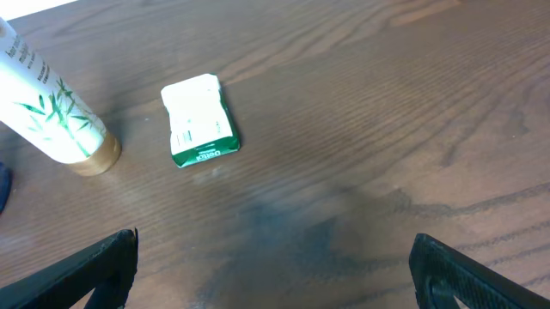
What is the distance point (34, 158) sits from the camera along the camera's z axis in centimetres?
27.9

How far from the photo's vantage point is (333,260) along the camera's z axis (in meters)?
0.191

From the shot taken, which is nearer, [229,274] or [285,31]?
[229,274]

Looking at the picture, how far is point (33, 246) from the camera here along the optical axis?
0.224m

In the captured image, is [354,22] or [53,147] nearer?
[53,147]

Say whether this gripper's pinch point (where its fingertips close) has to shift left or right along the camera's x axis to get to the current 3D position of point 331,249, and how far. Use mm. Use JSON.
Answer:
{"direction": "right", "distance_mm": 41}

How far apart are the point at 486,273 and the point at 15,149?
39.1 cm

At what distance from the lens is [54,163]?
0.272m

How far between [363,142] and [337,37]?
0.516 ft

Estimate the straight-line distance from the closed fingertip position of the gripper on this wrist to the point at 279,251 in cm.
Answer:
11.0

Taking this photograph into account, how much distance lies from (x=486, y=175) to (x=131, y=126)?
1.061 feet

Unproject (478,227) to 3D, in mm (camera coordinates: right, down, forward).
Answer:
(143, 52, 191)

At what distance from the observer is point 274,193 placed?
0.739 feet

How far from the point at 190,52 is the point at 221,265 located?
26.6cm

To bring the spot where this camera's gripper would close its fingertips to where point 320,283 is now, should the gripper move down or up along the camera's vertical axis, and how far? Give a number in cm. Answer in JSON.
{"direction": "down", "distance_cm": 5.2}

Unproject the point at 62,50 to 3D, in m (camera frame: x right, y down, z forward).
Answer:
(-0.299, -0.147, 0.392)

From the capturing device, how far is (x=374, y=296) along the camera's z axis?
176 mm

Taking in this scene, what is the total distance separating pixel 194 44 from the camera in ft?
1.181

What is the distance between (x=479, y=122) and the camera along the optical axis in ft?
0.788

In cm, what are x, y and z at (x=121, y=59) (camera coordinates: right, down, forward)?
(-19.7, -12.2, 36.0)

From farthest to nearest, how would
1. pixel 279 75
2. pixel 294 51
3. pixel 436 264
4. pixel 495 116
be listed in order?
pixel 294 51
pixel 279 75
pixel 495 116
pixel 436 264

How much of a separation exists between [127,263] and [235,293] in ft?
0.377

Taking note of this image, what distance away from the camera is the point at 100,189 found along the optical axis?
24.8cm

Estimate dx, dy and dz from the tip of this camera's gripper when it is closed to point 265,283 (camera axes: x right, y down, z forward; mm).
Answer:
(-5, 53, 93)

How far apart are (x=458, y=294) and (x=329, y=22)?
1.136 feet

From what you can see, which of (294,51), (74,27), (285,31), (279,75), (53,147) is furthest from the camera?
(74,27)

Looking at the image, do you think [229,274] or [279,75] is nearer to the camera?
[229,274]
